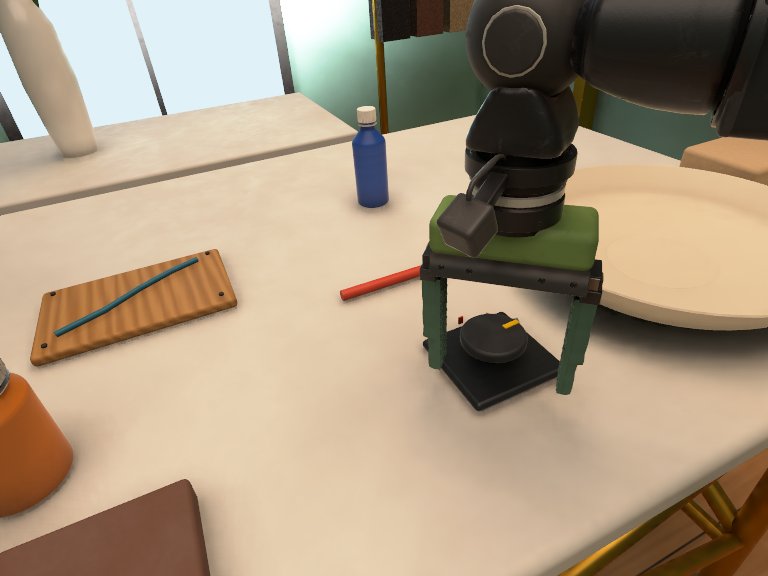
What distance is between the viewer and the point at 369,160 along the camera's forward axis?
737 millimetres

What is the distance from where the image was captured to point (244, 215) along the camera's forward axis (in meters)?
0.794

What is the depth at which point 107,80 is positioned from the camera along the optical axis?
2296 millimetres

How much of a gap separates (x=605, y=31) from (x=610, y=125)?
2.460m

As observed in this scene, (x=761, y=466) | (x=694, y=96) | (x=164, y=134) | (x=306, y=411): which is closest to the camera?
(x=694, y=96)

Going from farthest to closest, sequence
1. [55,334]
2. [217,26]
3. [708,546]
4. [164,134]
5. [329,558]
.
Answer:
[217,26] > [164,134] > [708,546] > [55,334] > [329,558]

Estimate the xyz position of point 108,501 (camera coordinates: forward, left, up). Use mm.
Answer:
(385, 219, -170)

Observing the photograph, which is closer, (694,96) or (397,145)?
(694,96)

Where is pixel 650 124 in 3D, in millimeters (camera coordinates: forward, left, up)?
(2173, -1195, 733)

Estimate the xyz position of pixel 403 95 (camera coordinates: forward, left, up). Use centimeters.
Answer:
(299.9, -12.1, 119.2)

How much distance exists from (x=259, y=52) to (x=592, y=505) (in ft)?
8.800

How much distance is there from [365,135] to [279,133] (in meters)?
0.698

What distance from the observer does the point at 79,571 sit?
314 millimetres

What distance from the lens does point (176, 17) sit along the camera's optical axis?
228.7cm

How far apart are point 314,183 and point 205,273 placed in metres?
0.326

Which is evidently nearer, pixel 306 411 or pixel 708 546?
pixel 306 411

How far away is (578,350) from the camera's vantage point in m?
0.370

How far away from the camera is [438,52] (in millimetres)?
2956

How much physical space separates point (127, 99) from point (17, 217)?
6.005 ft

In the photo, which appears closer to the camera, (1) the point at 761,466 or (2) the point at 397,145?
(2) the point at 397,145

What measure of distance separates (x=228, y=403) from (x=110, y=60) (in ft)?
7.962

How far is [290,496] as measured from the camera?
14.91 inches

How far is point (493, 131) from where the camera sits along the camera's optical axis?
0.282m
